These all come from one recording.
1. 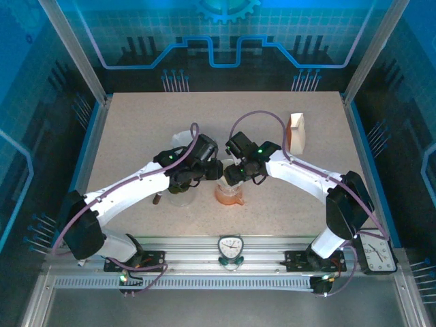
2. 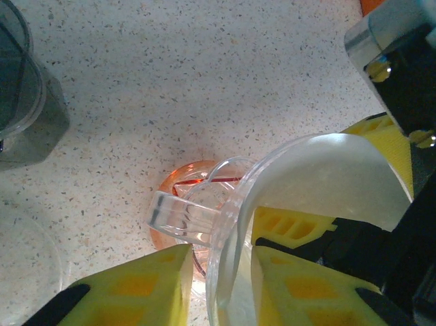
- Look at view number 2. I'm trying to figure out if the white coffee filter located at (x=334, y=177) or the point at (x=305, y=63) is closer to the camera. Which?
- the white coffee filter located at (x=334, y=177)
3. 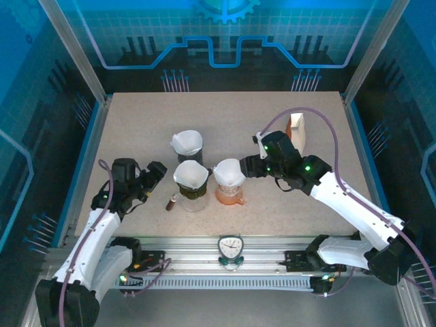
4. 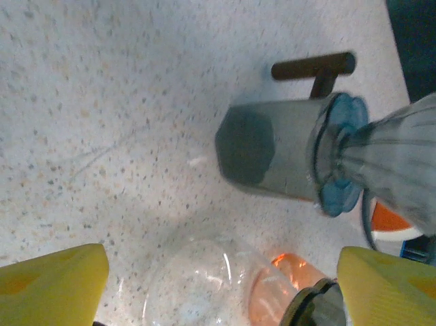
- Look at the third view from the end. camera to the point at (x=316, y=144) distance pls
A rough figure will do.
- 106 millimeters
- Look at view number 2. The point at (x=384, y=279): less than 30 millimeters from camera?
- no
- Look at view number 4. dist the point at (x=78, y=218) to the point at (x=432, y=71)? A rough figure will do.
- 709 millimeters
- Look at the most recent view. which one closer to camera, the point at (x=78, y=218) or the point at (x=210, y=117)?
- the point at (x=78, y=218)
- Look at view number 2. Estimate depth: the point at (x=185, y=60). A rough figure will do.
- 257 millimeters
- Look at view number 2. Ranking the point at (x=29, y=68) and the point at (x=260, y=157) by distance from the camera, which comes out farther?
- the point at (x=260, y=157)
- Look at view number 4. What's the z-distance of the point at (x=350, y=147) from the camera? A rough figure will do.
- 178 millimeters
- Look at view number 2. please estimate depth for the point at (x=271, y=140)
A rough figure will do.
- 287 millimeters
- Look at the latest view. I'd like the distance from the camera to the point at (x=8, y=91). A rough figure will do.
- 143 millimeters
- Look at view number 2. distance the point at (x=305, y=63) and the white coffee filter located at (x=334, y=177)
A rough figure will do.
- 227 millimeters
